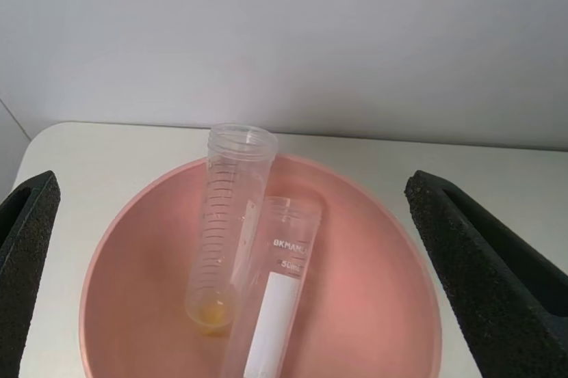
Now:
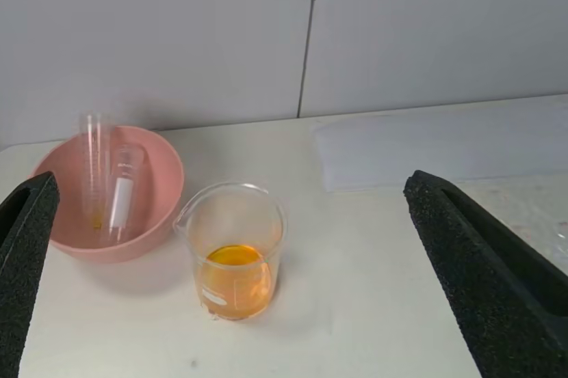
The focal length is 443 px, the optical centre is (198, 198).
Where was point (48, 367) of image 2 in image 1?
out of view
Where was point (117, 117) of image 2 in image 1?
[258, 105]
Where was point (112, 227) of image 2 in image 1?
[249, 371]
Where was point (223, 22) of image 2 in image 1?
out of view
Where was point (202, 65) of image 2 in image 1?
[476, 37]
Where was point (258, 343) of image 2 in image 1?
out of view
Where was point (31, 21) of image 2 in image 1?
out of view
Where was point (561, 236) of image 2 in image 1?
out of view
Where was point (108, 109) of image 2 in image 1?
[247, 90]
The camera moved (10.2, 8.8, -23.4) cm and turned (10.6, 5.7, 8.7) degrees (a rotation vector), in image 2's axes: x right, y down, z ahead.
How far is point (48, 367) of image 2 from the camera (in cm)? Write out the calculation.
In image 1: out of view, so can't triangulate
Estimated depth ≈ 39.3 cm
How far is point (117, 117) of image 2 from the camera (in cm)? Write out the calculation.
In image 1: (258, 105)
Lens distortion: small
With the camera's turn undone = (258, 105) rotated by (-10.6, -5.7, -8.7) degrees = (205, 184)
Disparity in x = 205 - 117 = 88 px
Pixels from centre = 205 - 198 = 7 px
Depth = (focal length * move right - pixels from centre * move ahead) / disparity = (443 * 10.2 - 7 * (-23.4)) / 88 = (4518.6 - (-163.8)) / 88 = 4682.4 / 88 = 53.2 cm
